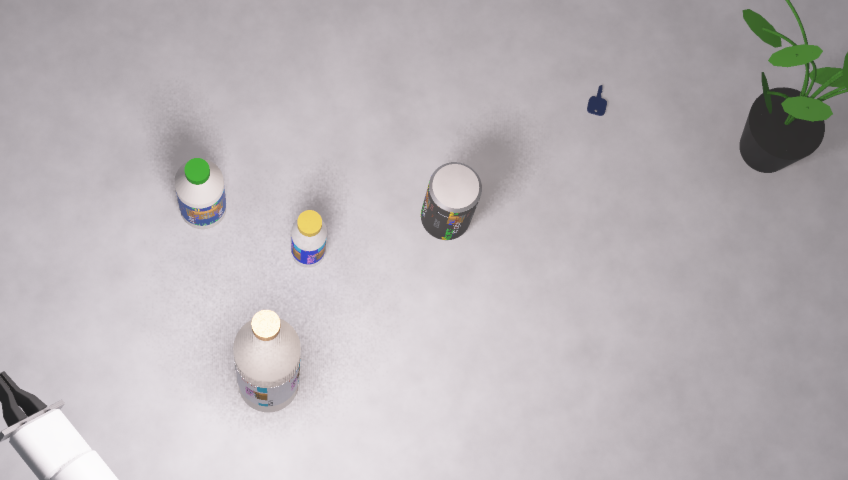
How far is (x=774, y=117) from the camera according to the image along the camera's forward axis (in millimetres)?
1902

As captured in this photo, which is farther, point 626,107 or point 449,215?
point 626,107

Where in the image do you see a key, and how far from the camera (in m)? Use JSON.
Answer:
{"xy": [597, 103], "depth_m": 1.982}

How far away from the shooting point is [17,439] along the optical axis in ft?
4.877

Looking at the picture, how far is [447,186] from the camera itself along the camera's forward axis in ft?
5.903

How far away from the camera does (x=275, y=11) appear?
1982mm

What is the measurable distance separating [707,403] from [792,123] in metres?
0.380

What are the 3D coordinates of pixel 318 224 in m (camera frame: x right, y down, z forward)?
(-0.127, -0.019, 1.768)

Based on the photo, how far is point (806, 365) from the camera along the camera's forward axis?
1.901 meters

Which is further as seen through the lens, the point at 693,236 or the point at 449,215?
the point at 693,236

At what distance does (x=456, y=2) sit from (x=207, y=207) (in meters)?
0.471

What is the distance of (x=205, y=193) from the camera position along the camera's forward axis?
177.9cm

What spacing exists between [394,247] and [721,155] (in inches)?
18.30

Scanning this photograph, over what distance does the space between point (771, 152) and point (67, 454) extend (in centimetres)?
96.0

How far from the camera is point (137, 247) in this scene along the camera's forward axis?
73.47 inches

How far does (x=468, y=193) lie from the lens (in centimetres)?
179.9

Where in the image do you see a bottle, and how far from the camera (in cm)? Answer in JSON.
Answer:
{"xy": [267, 362], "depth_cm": 161.4}

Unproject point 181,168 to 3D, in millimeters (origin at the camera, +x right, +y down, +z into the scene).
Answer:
(-297, -88, 1792)
